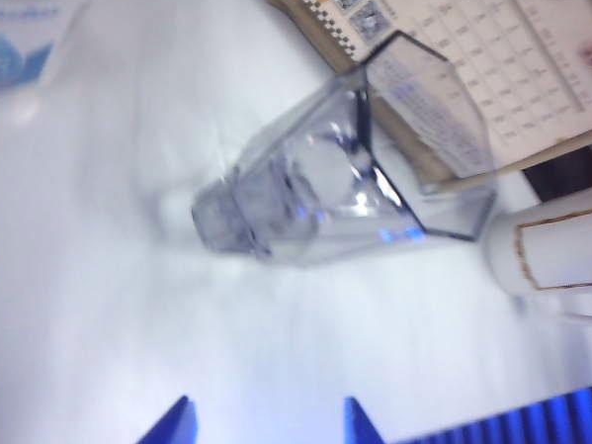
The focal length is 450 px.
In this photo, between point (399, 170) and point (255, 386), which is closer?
point (255, 386)

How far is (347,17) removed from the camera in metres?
0.26

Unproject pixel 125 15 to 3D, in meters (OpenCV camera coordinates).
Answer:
(-0.081, -0.098, 0.218)

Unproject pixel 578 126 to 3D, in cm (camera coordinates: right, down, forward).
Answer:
(16.0, -5.4, 25.1)

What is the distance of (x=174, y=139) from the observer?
0.22 metres

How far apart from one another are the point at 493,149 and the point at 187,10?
197 mm

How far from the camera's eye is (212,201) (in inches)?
6.91

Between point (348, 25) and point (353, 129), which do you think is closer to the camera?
point (353, 129)

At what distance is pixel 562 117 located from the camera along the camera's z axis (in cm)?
25.0

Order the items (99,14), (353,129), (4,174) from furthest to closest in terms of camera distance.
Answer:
(99,14) → (4,174) → (353,129)

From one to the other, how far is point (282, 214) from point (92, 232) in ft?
0.28

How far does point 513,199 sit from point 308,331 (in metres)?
0.28

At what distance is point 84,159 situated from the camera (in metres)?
0.19

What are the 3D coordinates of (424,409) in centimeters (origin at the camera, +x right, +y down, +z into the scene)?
(8.1, 11.9, 28.1)

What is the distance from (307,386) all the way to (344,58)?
7.57 inches

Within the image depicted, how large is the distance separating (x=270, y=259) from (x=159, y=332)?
66 mm

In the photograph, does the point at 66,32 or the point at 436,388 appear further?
the point at 436,388

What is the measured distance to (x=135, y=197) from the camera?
0.20m

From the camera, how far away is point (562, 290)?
338 millimetres

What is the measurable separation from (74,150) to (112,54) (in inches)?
2.03

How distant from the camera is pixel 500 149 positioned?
0.28 meters

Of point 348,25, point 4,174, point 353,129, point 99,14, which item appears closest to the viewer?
point 353,129

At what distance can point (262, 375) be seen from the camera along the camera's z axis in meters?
0.22
